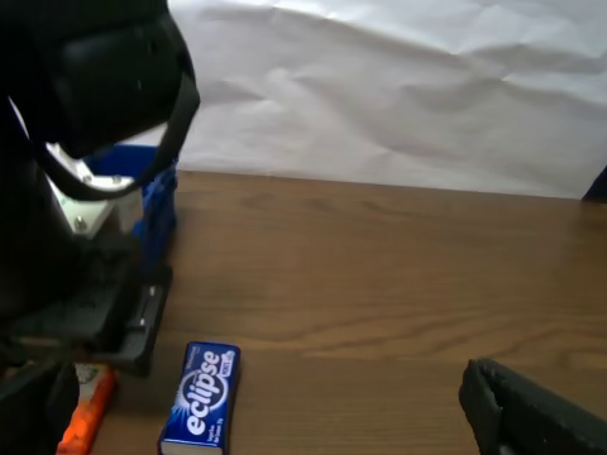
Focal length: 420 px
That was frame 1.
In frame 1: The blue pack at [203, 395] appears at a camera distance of two hundred fifty millimetres.
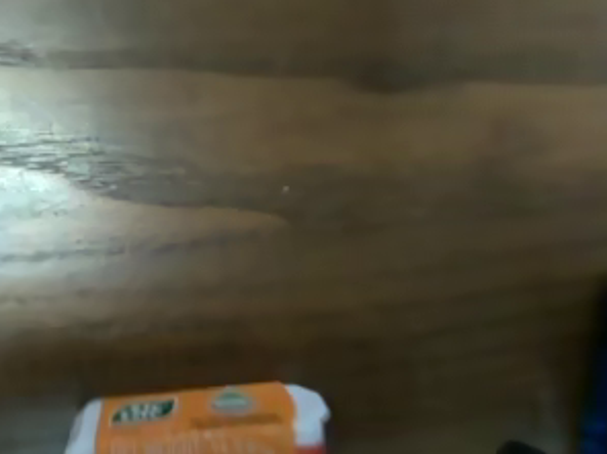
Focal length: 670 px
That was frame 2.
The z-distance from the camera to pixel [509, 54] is one hundred nineteen millimetres.
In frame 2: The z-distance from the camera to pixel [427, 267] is one hundred twenty-one millimetres.
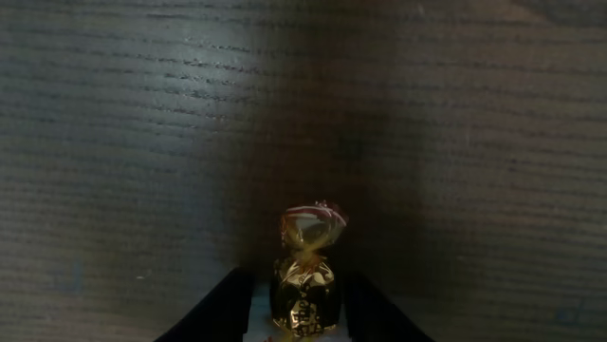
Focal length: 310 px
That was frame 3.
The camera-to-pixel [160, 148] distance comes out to eighty-nine millimetres.
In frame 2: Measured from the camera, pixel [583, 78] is one hundred twenty-three millimetres away.
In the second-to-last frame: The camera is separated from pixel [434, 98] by one hundred seventeen millimetres.
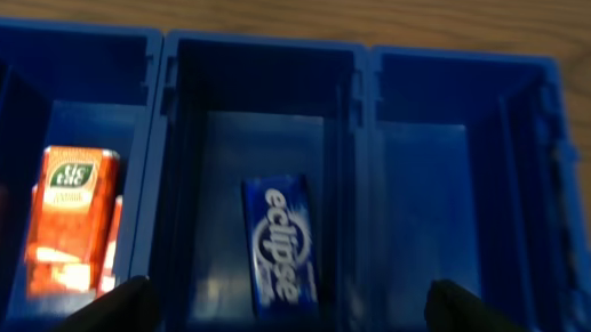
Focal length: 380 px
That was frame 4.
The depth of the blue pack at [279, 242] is two hundred ten millimetres.
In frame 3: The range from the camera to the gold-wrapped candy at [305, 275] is eighty-four millimetres.
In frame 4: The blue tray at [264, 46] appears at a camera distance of one hundred eighty-two millimetres.
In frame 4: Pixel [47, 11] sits two hundred seventy millimetres from the camera.
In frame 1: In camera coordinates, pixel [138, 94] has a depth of one hundred fifty-two millimetres.
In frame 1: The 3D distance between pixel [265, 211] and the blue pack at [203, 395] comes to two hundred eighty-nine millimetres.
